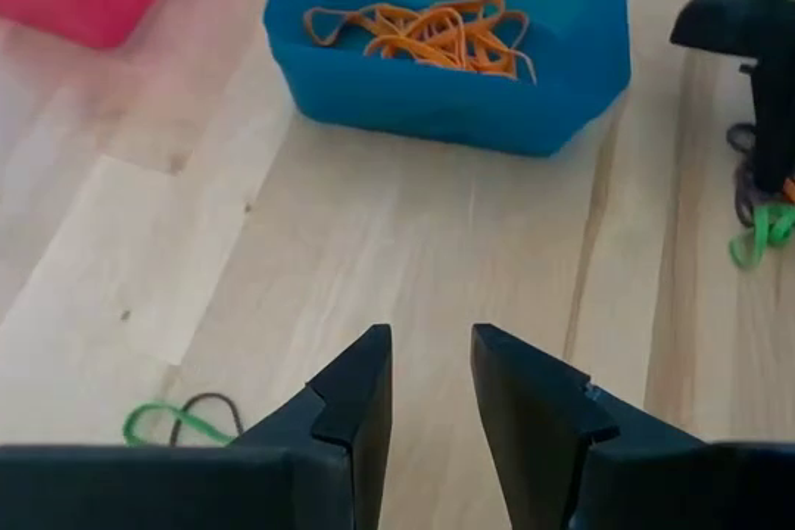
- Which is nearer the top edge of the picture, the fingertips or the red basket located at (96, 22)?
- The red basket located at (96, 22).
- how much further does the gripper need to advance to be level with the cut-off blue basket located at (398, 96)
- 17.3 centimeters.
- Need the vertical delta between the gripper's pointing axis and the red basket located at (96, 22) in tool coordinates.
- Up by 9.7 centimeters.
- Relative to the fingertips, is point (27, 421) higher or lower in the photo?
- Lower.
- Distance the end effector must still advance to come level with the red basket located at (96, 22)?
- 21.4 centimeters.
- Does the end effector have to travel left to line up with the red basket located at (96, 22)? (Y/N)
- Y.
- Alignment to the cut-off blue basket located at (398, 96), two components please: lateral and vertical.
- Left by 0.5 centimeters, then up by 5.6 centimeters.
